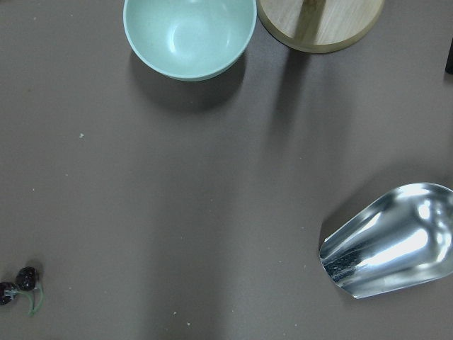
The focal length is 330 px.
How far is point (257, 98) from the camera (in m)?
0.379
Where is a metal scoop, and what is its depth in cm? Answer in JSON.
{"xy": [393, 247], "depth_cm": 34.9}
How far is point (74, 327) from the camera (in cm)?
36.9
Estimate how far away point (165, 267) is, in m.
0.369
